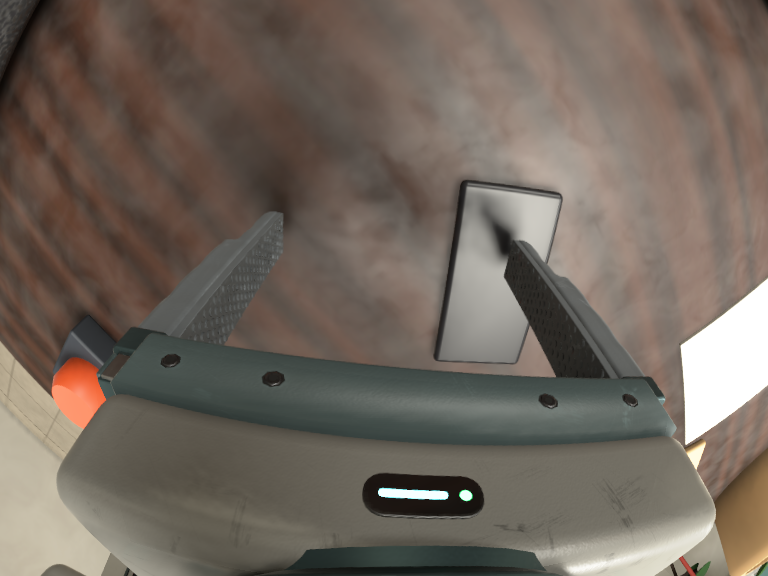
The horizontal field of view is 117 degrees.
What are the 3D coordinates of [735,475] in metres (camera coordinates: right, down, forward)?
(0.652, 0.348, 0.412)

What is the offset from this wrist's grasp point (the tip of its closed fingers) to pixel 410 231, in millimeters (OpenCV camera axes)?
(8, -10, 17)

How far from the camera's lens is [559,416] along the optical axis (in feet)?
0.229

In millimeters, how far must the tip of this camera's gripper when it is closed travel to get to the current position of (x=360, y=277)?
44

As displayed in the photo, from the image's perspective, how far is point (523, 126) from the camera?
190 mm

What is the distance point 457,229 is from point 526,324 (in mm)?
86

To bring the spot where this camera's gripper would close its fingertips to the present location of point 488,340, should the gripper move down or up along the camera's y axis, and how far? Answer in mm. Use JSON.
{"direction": "down", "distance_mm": 61}

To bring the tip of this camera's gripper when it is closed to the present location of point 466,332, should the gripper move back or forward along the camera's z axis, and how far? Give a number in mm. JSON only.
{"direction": "forward", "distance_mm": 42}

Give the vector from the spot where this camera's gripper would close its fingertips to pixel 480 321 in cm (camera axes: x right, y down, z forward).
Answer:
(5.7, 4.7, 3.7)

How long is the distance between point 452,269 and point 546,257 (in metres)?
0.061

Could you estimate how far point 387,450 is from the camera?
2.33 inches

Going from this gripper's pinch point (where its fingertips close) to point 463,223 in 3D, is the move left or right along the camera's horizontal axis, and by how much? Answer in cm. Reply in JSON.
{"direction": "right", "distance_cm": 3.9}

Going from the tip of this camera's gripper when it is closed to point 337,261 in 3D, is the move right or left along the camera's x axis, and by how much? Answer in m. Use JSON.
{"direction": "left", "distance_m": 0.037}

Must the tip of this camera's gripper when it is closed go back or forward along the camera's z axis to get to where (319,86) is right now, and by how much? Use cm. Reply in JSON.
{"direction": "back", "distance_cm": 2.3}

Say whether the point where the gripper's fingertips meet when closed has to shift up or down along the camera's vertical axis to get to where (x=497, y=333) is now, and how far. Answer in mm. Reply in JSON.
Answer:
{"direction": "down", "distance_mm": 55}

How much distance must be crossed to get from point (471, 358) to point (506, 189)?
121 millimetres

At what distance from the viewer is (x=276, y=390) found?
2.73 inches

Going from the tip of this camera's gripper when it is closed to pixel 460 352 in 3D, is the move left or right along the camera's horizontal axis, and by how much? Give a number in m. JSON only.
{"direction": "right", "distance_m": 0.046}

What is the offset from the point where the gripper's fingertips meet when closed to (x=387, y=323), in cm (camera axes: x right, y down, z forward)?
(-0.5, 4.9, 4.9)

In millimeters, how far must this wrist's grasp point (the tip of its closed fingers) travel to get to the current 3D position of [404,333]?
77
